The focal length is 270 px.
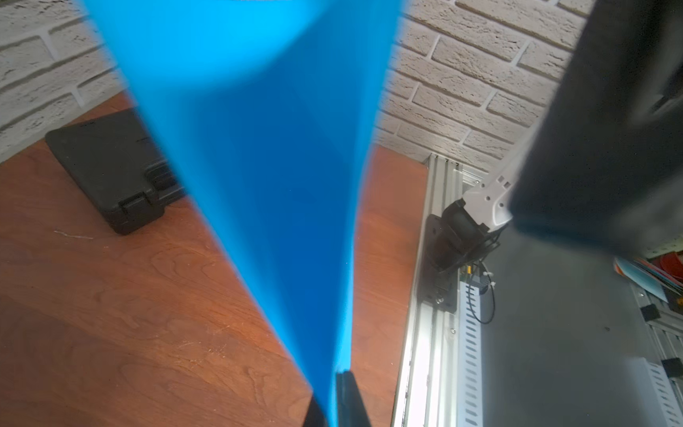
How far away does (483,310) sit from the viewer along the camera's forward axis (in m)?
0.490

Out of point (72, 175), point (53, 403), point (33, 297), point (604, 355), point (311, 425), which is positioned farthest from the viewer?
point (604, 355)

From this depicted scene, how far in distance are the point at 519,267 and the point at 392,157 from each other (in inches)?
14.46

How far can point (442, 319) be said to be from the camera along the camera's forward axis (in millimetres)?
460

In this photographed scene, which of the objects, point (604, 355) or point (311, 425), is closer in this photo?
point (311, 425)

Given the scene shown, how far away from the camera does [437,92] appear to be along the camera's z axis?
62.1 cm

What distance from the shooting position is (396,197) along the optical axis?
60.4cm

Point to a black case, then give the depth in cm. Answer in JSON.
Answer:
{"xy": [106, 165], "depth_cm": 39.8}

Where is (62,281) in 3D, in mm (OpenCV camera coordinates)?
(-372, 85, 343)

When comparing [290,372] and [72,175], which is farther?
[72,175]

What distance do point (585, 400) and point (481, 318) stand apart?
20.1cm

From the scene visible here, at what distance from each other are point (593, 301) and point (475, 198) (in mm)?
421

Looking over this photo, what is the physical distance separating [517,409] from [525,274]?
0.258m

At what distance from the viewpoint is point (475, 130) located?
2.148 feet

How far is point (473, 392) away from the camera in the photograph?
1.320ft

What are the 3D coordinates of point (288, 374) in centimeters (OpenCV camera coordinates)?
(-7.2, 20.4, 34.7)

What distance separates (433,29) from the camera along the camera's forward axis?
1.797ft

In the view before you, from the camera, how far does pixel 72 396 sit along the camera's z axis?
0.282 m
